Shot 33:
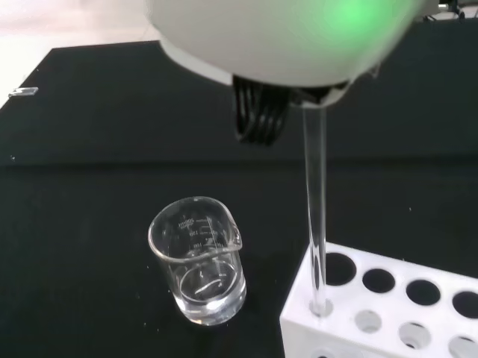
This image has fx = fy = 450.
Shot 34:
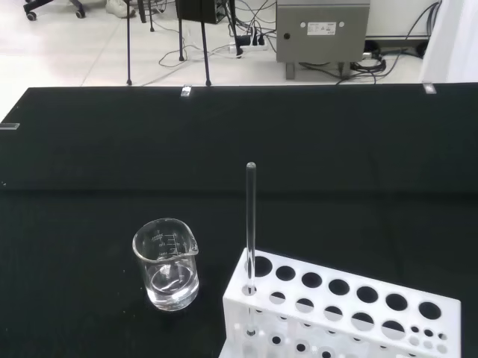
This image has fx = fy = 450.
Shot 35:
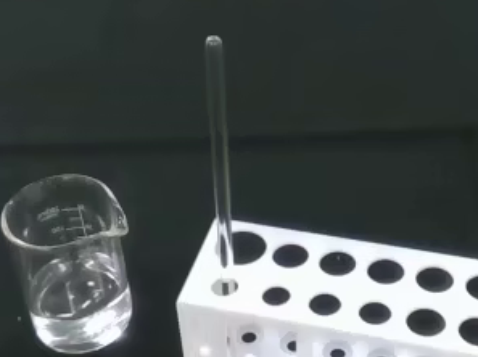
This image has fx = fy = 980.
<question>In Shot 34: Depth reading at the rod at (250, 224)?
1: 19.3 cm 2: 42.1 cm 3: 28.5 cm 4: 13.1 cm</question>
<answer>2: 42.1 cm</answer>
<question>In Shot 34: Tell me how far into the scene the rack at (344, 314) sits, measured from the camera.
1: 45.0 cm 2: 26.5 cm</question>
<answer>1: 45.0 cm</answer>
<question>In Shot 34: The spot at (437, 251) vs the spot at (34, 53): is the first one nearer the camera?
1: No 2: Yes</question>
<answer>2: Yes</answer>
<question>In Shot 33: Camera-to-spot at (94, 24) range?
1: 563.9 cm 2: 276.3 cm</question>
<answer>2: 276.3 cm</answer>
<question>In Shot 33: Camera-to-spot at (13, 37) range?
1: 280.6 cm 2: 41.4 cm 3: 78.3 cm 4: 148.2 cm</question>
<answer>1: 280.6 cm</answer>
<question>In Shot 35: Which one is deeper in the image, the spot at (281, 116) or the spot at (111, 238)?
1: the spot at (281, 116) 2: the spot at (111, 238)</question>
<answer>1: the spot at (281, 116)</answer>
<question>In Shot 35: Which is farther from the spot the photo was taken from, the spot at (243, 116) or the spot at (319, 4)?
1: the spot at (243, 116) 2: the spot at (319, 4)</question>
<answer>2: the spot at (319, 4)</answer>
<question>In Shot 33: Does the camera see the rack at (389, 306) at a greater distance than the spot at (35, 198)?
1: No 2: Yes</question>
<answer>1: No</answer>
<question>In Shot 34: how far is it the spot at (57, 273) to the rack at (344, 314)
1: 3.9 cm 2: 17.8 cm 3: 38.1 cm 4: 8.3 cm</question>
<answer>3: 38.1 cm</answer>
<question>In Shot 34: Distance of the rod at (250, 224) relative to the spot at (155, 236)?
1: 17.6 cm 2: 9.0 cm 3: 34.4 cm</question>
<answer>1: 17.6 cm</answer>
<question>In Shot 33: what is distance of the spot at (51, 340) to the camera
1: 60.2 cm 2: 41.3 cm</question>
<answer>2: 41.3 cm</answer>
